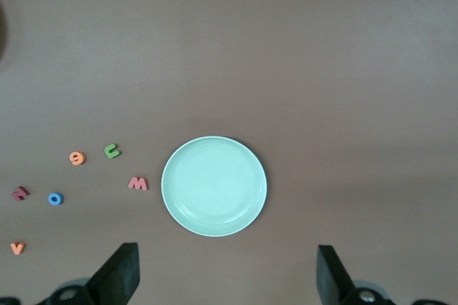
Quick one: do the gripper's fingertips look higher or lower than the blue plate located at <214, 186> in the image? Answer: Lower
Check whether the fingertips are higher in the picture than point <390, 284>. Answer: Yes
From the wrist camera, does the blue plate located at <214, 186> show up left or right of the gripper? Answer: Left
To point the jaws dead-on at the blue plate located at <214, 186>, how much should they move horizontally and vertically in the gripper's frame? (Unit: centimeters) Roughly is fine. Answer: 6 cm to the left; 8 cm down
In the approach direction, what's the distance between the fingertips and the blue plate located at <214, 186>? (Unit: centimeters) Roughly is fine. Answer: 42 cm
